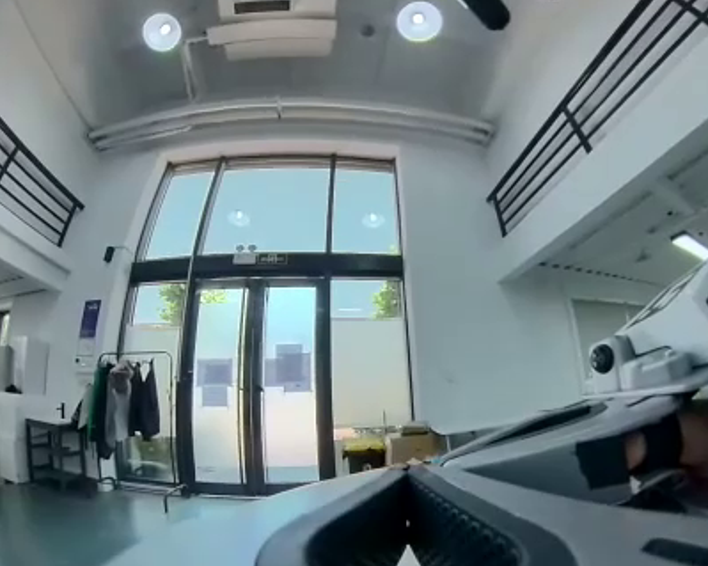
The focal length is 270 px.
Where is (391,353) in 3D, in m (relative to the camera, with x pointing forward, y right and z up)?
(2.823, 0.396, -0.769)

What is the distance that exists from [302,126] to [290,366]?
3307 millimetres

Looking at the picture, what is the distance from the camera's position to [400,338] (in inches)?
114.24

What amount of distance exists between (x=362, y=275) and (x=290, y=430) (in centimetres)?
188.6

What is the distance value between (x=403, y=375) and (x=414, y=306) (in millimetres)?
768

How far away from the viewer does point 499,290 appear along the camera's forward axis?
292.5 cm

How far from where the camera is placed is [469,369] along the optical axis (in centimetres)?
253.0

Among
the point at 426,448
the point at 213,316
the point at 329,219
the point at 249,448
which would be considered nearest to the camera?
the point at 426,448

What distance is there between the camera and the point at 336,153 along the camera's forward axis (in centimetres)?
391.1

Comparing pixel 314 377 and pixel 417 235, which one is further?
pixel 417 235

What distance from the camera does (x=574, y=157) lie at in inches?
78.83

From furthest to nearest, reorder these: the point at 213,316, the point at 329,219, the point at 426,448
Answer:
the point at 329,219 > the point at 213,316 > the point at 426,448

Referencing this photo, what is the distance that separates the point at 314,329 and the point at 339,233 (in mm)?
1260

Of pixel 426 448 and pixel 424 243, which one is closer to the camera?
pixel 426 448

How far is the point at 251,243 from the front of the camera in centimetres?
335.1

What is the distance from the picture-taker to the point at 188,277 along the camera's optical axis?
3.076 m

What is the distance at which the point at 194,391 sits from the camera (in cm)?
261.4

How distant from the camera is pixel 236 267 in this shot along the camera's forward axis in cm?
316.9

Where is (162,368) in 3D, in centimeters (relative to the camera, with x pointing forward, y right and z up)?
(259.8, -212.3, -81.9)

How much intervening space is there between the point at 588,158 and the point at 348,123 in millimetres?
3058

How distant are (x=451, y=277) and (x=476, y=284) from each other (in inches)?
12.49

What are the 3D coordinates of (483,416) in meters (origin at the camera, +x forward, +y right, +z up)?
(2.319, 1.329, -1.361)
